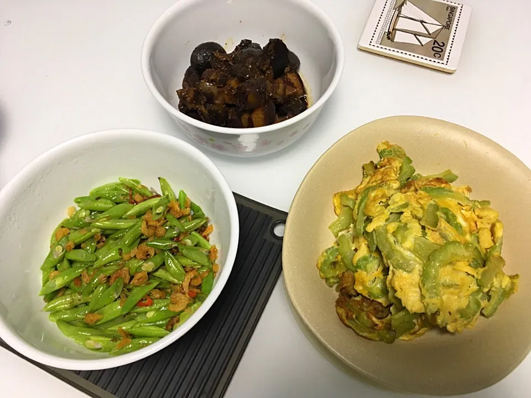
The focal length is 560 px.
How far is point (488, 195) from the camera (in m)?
0.510
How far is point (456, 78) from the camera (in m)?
0.631
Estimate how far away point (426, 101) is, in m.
0.617
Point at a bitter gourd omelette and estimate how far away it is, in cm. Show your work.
Position in the image: (413, 252)
Edge pixels: (335, 194), (494, 312)
Size in pixels = sqrt((494 - 335)^2 + (312 - 194)^2) = 198 px
Actual size: about 16.5 cm
Depth = focal length * actual size / size in pixels = 560 * 16.5 / 198 = 46.7 cm
